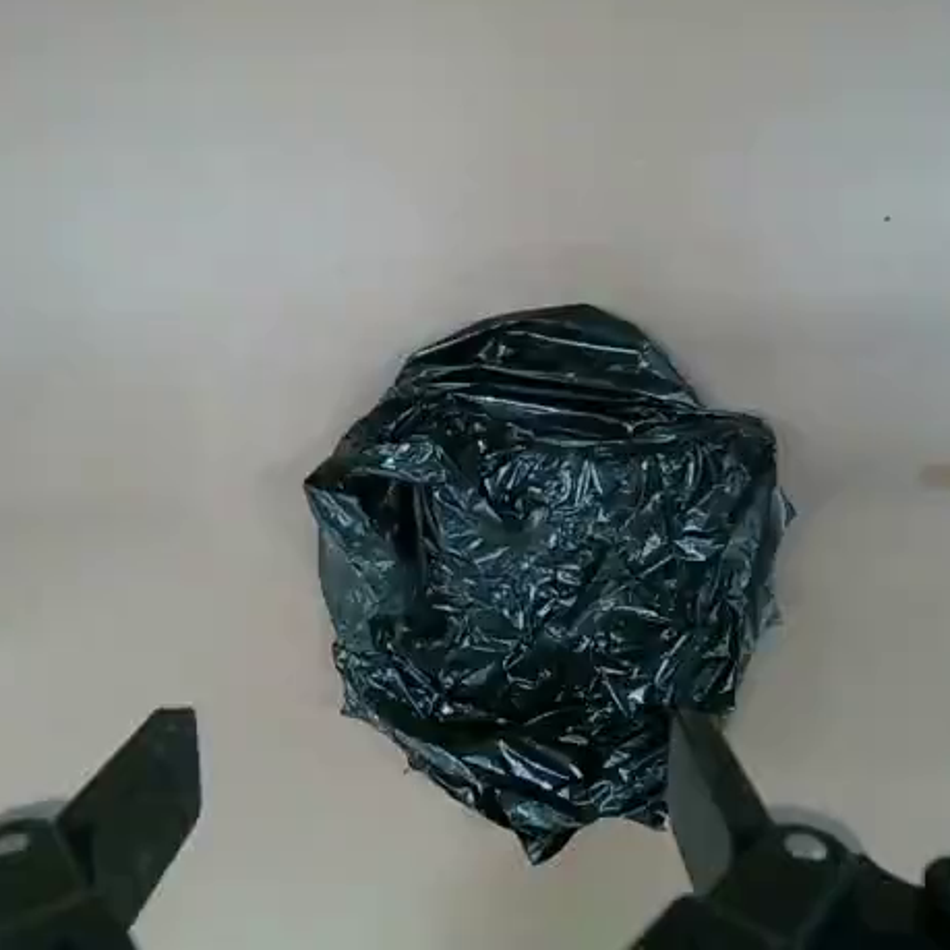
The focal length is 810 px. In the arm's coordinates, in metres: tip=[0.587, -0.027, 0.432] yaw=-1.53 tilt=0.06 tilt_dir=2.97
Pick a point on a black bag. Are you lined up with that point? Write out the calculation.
Black bag: pixel (553, 530)
Spot straight below the gripper: (487, 427)
Error right in the picture ≈ 0.047 m
Error up in the picture ≈ -0.079 m
Picture right, in the arm's axes = (cos(yaw), sin(yaw)) = (cos(-1.53), sin(-1.53)) = (0.041, -0.999)
Picture up, in the arm's axes = (-sin(yaw), cos(yaw)) = (0.999, 0.041)
Move = error right * picture right + error up * picture up = 0.047 * (0.041, -0.999) + (-0.079) * (0.999, 0.041) = (-0.077, -0.050) m
New position = tip + move = (0.587, -0.027) + (-0.077, -0.050) = (0.510, -0.077) m
Distance to move = sqrt((-0.077)^2 + (-0.050)^2) = 0.092 m
Lined up (within 0.02 m)? 0.092 >= 0.02, so no
